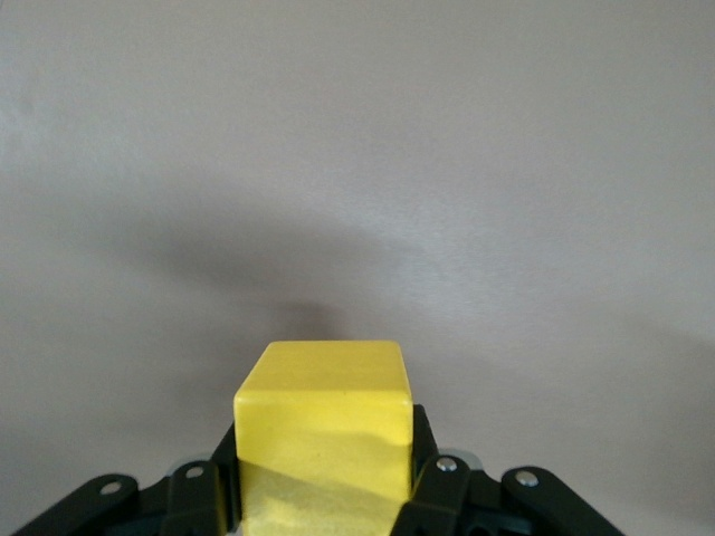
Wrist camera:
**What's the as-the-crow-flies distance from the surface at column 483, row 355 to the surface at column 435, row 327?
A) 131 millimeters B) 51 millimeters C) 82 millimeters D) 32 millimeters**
D)

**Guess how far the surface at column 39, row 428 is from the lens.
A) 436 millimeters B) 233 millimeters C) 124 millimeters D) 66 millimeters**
B)

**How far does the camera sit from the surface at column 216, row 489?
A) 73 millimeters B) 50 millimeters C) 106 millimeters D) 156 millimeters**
C)

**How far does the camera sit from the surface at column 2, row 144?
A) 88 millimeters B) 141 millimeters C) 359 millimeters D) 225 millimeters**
D)

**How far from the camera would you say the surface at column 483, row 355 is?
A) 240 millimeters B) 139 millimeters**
A)

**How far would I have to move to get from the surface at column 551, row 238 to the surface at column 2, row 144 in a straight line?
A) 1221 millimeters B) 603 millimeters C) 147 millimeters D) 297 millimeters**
D)

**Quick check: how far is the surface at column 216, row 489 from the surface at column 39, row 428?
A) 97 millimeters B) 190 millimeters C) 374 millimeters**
B)

